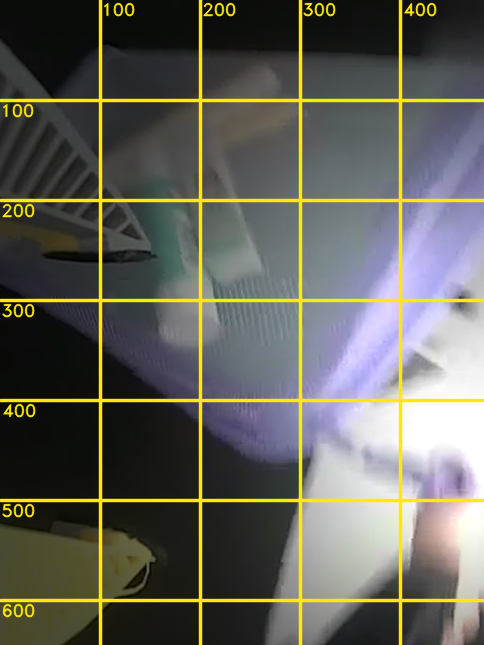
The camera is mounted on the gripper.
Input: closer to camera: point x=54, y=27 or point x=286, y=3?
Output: point x=54, y=27
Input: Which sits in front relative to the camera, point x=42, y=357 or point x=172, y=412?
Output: point x=42, y=357
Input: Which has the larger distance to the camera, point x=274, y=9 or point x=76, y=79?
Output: point x=274, y=9
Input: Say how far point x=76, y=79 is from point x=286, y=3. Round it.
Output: 14 cm
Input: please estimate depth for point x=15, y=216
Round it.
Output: 10 cm
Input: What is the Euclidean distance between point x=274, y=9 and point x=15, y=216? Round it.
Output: 34 cm
